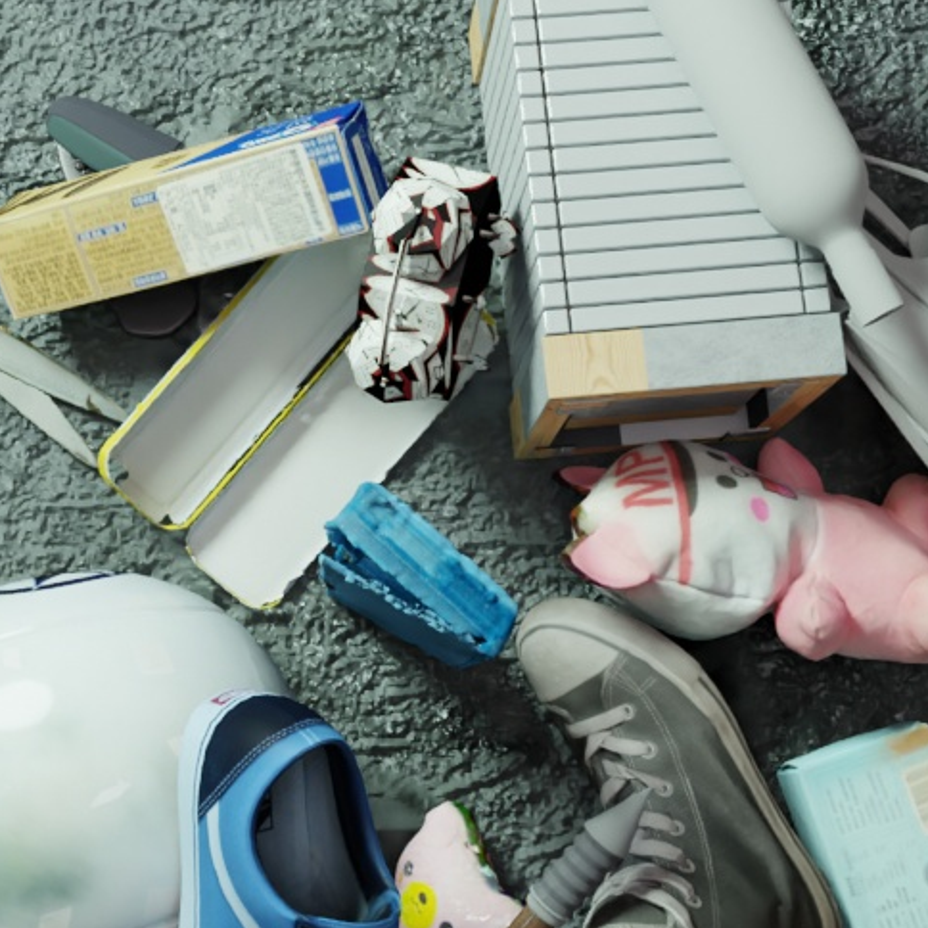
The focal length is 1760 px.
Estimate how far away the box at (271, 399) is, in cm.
94.3
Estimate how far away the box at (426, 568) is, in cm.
83.5
